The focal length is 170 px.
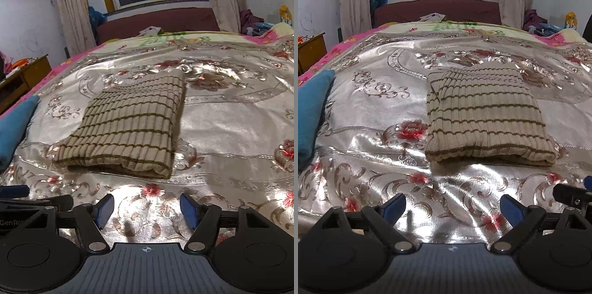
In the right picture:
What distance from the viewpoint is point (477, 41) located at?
63.8cm

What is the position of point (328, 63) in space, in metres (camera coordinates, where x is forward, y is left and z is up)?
(0.556, 0.529, 0.382)

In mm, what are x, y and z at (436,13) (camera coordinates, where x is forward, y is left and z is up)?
(1419, 110, 1467)

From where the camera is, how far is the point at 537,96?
33.4 cm

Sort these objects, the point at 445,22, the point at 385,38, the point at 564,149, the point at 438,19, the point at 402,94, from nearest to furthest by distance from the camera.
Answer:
the point at 564,149 → the point at 402,94 → the point at 385,38 → the point at 445,22 → the point at 438,19

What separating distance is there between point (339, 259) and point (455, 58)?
0.517 meters

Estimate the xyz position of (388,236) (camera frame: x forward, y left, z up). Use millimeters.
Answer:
(63, 26, -39)

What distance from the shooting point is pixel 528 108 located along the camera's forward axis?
0.757ft

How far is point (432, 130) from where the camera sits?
0.677ft

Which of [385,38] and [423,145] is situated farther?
[385,38]

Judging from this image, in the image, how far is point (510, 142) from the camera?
19.7 centimetres

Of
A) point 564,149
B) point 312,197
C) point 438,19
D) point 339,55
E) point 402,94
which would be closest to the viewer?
point 312,197

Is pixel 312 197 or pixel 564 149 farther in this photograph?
pixel 564 149

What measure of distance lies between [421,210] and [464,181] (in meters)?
0.062

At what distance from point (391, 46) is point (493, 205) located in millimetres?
615

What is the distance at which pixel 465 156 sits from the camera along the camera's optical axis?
0.215 m

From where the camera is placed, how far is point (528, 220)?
0.074m

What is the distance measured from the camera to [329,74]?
0.355m

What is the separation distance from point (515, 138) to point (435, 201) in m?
0.124

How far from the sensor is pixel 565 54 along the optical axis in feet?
2.145

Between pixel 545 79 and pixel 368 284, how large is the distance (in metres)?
0.544

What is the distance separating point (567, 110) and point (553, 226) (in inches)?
13.60
